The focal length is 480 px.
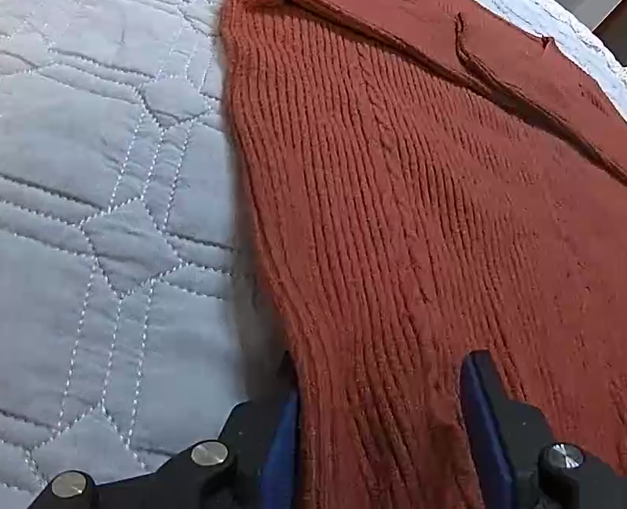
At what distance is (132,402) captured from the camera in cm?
10.3

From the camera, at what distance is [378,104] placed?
0.648 ft

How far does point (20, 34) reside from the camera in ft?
0.465

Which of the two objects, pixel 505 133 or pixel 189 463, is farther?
pixel 505 133

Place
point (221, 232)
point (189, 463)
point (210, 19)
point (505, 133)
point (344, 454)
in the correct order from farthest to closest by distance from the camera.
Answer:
point (505, 133) → point (210, 19) → point (221, 232) → point (344, 454) → point (189, 463)

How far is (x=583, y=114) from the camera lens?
30.2cm

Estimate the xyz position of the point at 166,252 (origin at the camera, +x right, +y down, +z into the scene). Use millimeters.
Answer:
(-40, 0, 128)

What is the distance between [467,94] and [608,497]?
226mm

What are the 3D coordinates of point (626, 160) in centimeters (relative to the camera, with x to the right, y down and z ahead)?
(23.2, -7.0, 30.2)

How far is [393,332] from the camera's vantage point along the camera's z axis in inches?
5.33

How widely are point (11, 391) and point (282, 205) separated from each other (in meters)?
0.094

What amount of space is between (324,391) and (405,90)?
154 millimetres

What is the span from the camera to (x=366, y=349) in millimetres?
129

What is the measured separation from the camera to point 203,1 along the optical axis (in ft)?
0.648

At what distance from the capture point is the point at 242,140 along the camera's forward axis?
0.155 meters

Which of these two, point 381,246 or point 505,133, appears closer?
point 381,246

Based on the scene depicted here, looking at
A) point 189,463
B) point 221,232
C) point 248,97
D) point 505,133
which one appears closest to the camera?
point 189,463

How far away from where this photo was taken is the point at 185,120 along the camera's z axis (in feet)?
0.514

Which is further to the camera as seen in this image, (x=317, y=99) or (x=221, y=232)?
(x=317, y=99)

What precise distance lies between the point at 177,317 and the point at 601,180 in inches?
10.78

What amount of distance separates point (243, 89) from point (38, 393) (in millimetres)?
122

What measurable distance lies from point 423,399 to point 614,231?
18.9 centimetres

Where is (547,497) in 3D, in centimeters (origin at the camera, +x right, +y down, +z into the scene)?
(3.8, 4.2, 6.8)
